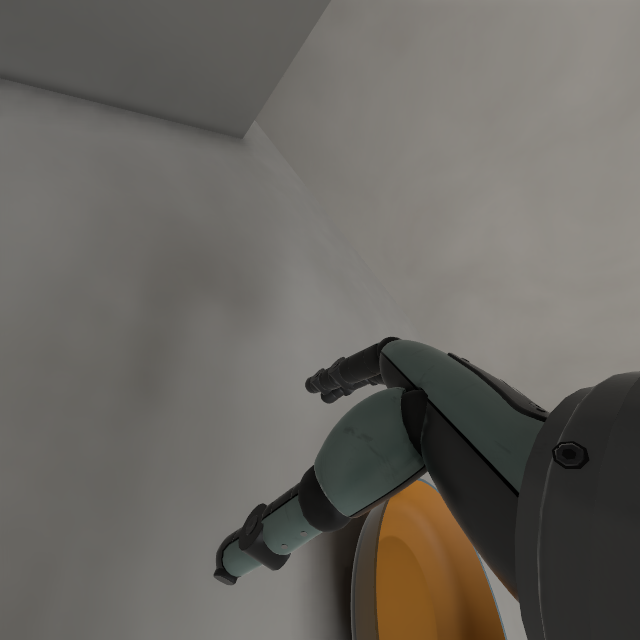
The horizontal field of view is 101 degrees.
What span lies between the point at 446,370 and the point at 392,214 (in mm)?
943

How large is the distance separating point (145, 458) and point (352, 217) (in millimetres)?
949

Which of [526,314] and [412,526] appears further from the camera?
[526,314]

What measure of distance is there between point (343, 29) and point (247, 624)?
1172 mm

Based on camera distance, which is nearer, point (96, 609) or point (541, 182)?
point (96, 609)

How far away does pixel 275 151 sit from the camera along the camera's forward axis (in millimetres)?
599

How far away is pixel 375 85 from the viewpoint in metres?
0.780

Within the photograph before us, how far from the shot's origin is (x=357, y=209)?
3.097 feet

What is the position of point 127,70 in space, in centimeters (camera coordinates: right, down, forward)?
(-20.0, -25.9, 27.4)

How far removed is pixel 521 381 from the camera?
3.325 ft

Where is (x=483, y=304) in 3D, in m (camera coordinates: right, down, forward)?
(0.582, -0.055, 0.940)

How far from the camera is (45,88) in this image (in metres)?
0.240

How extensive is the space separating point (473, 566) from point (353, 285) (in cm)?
42.3

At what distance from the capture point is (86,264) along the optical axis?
7.52 inches

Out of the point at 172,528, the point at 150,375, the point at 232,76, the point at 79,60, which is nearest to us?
the point at 172,528

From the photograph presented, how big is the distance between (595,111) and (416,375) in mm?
1028

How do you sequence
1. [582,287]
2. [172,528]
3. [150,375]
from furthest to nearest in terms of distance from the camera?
[582,287] > [150,375] > [172,528]

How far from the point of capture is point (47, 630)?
0.109m

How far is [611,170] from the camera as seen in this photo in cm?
69.5

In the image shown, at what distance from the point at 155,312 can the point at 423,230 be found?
0.897 metres

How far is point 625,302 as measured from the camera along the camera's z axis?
2.637 ft

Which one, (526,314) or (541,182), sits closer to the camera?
(541,182)

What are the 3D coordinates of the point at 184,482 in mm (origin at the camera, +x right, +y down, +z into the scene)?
(-86, 103, 168)
